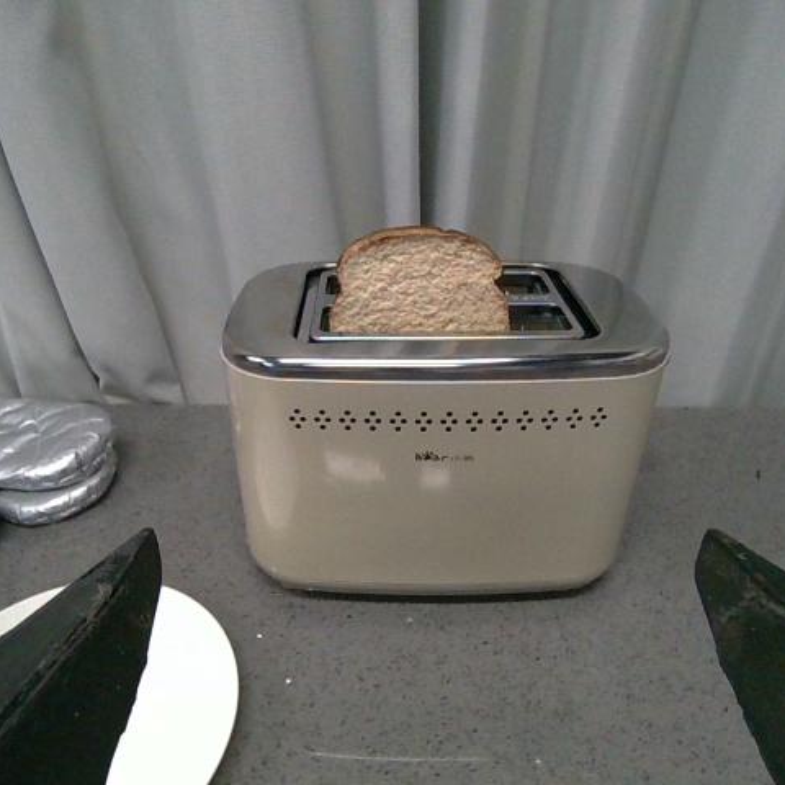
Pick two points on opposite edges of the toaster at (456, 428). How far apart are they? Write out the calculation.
Real size ~ 23.0 cm
Endpoints: (234, 428), (648, 428)
Apparent size = 648 - 234 = 414 px
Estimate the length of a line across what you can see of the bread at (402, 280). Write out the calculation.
Real size ~ 8.7 cm
Endpoints: (339, 280), (494, 280)
Apparent size = 494 - 339 = 155 px
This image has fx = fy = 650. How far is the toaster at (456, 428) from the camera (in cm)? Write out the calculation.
Distance = focal length * real size / apparent size = 650 * 23.0 / 414 = 36.1 cm
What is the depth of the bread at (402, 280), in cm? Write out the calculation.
Distance = focal length * real size / apparent size = 650 * 8.7 / 155 = 36.5 cm
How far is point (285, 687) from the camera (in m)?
0.376
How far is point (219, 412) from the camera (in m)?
0.626
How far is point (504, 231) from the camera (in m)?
0.589
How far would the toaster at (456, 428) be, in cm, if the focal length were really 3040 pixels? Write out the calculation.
Distance = focal length * real size / apparent size = 3040 * 23.0 / 414 = 168.9 cm
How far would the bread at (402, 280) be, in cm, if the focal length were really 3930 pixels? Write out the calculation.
Distance = focal length * real size / apparent size = 3930 * 8.7 / 155 = 220.6 cm
